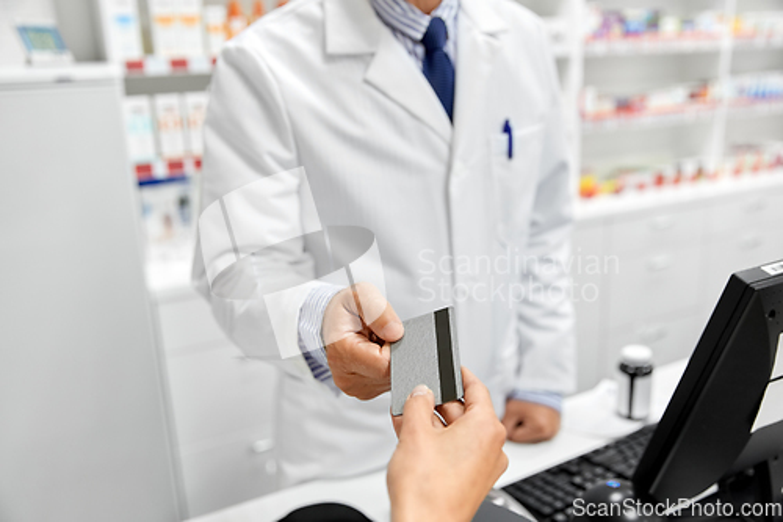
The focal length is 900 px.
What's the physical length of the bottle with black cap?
4.1 inches.
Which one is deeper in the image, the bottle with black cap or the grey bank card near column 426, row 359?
The bottle with black cap.
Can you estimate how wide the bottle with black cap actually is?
1.9 inches.
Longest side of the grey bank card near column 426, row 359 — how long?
3.9 inches.
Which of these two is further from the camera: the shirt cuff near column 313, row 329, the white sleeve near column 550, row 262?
The white sleeve.
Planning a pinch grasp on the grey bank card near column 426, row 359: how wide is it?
2.5 inches.
